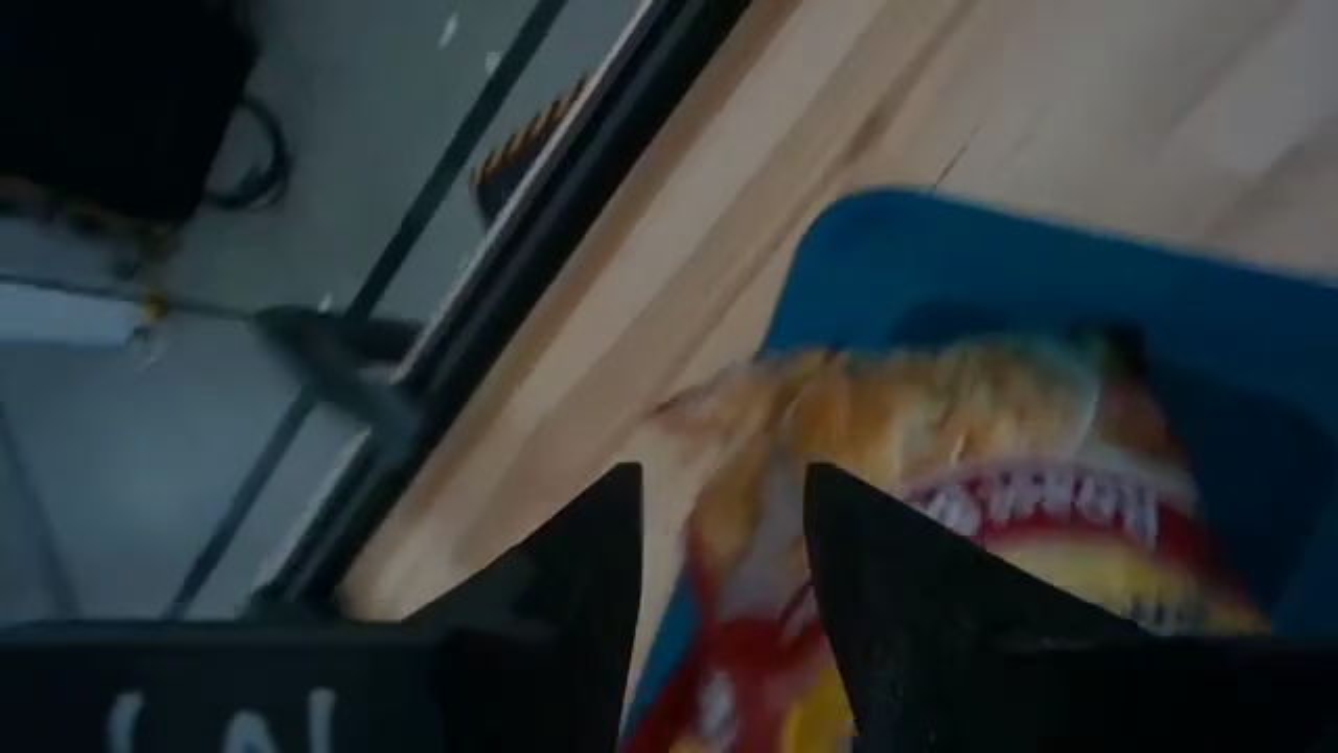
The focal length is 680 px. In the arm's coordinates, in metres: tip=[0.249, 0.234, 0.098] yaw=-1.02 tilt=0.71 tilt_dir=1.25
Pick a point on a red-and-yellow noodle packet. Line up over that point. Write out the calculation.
Red-and-yellow noodle packet: pixel (983, 503)
Where the gripper would land: (792, 500)
Error right in the picture ~ 0.034 m
Error up in the picture ~ -0.001 m
Picture right, in the arm's axes = (cos(yaw), sin(yaw)) = (cos(-1.02), sin(-1.02)) = (0.523, -0.852)
Picture up, in the arm's axes = (-sin(yaw), cos(yaw)) = (0.852, 0.523)
Move = error right * picture right + error up * picture up = 0.034 * (0.523, -0.852) + (-0.001) * (0.852, 0.523) = (0.017, -0.029) m
New position = tip + move = (0.249, 0.234) + (0.017, -0.029) = (0.266, 0.205) m
Length of the move = sqrt(0.017**2 + (-0.029)**2) = 0.034 m
Lined up before the move (within 0.02 m)? 0.034 >= 0.02, so no
